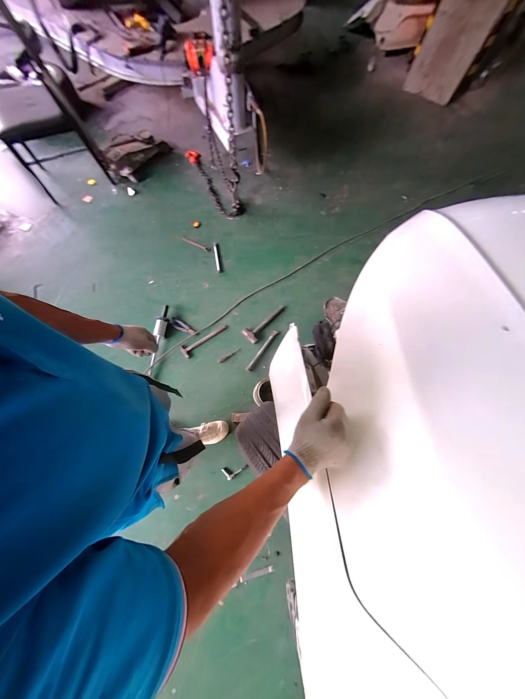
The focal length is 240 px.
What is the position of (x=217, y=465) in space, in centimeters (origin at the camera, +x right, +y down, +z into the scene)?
(-24.0, 61.8, 127.2)

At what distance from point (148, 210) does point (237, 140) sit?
2.653 ft

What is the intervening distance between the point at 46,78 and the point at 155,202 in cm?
71.4

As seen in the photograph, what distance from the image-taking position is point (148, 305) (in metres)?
1.495

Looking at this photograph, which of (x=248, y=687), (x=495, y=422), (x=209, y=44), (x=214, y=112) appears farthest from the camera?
(x=214, y=112)

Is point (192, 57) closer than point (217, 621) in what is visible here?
No

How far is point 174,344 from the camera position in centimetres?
147.3

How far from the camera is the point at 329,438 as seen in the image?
365mm

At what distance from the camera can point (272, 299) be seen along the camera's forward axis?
162.5 centimetres

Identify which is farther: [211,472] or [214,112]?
[214,112]

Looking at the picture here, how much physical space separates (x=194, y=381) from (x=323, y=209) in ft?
5.497

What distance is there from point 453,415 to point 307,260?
155.0 cm

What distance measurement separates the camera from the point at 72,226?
1.745 meters

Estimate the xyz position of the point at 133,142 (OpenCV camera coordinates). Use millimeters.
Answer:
(-961, -1544, 1773)

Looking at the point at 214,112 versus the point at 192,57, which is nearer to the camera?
the point at 192,57

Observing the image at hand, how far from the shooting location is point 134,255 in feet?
5.653

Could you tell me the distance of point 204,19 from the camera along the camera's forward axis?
150.8cm

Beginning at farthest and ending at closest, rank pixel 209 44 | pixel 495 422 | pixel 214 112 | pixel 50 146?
pixel 50 146 → pixel 214 112 → pixel 209 44 → pixel 495 422

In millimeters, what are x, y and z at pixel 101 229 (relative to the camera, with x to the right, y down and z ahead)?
(-1197, -890, 1772)

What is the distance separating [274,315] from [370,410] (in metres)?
1.220

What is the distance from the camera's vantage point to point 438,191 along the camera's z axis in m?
1.819

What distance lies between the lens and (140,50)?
144.1cm

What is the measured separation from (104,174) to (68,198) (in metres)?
0.319
